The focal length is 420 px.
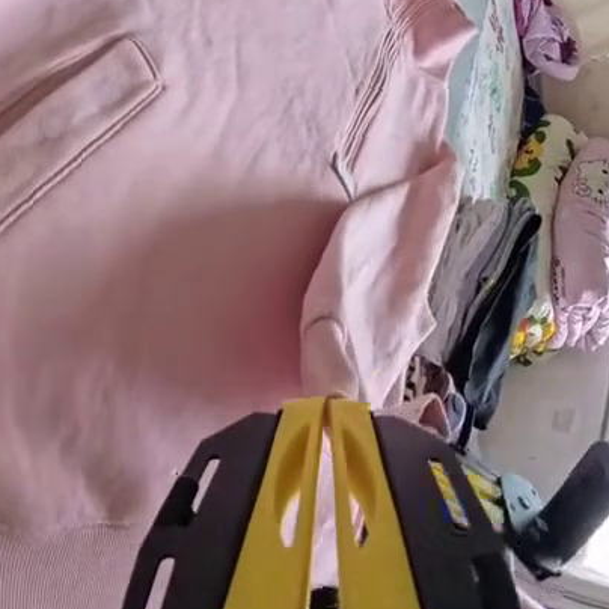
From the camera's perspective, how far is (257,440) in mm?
100

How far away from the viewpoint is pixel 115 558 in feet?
0.593

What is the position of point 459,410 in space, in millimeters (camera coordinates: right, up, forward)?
(233, -154, 595)

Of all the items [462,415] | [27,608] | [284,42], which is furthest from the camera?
[462,415]

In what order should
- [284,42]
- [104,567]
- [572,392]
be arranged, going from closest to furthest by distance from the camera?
[104,567] < [284,42] < [572,392]

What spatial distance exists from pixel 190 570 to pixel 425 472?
55 mm

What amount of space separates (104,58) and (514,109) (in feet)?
4.818

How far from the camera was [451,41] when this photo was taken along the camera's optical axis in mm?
448

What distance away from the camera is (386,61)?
0.416 m

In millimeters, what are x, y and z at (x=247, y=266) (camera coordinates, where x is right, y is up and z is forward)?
(-34, 24, 261)

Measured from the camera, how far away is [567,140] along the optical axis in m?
1.367

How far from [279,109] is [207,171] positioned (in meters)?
0.087

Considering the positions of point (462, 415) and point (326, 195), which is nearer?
point (326, 195)

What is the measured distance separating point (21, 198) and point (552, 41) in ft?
5.958

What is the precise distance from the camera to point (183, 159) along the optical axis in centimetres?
21.1

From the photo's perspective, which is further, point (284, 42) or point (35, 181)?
point (284, 42)

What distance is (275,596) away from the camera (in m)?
0.062

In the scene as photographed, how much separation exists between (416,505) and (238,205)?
208mm

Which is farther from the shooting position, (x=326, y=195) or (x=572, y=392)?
(x=572, y=392)

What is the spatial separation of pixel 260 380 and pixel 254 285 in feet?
0.205

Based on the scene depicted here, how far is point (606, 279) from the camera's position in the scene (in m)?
1.098

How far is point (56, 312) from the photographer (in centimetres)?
15.8

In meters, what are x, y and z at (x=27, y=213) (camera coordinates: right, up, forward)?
(-0.105, 0.039, 0.143)
